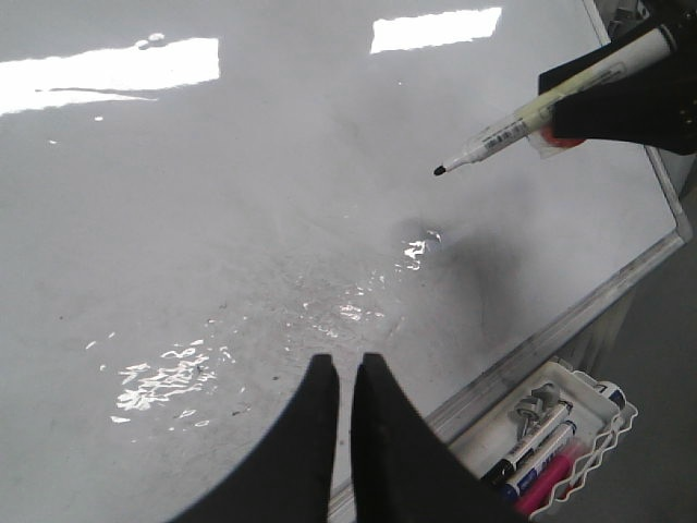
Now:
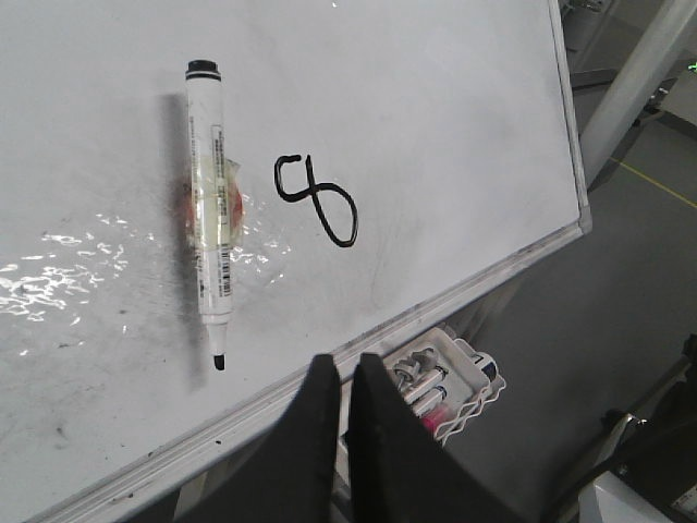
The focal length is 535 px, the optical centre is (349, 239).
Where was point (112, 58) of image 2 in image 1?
[237, 170]
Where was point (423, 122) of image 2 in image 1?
[498, 166]
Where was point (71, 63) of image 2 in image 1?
[209, 181]
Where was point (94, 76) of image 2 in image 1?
[226, 188]
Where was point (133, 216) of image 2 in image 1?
[271, 295]
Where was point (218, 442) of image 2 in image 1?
hidden
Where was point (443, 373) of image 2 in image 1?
[568, 406]
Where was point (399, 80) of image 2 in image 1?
[468, 133]
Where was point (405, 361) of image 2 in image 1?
[526, 399]
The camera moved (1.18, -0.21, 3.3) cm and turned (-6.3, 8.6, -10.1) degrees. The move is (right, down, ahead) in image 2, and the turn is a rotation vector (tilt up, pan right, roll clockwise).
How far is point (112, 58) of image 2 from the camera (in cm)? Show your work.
Same point in image 1: (237, 170)
Lens distortion: small
Corrected for the turn = (237, 170) rotated by (6.3, -8.6, 10.1) degrees = (167, 78)
Disparity in x = 167 - 112 = 55 px
Pixels from centre = 167 - 349 = -182 px
Depth = (focal length * move right - pixels from centre * move ahead) / disparity = (535 * 1.18 - (-182) * 3.3) / 55 = (631.3 - (-600.6)) / 55 = 1231.9 / 55 = 22.4 cm
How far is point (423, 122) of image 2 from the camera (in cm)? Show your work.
Same point in image 1: (498, 166)
Lens distortion: small
Corrected for the turn = (498, 166) rotated by (6.3, -8.6, 10.1) degrees = (432, 129)
Disparity in x = 432 - 423 = 9 px, too small to triangulate
Depth: about 39.5 cm
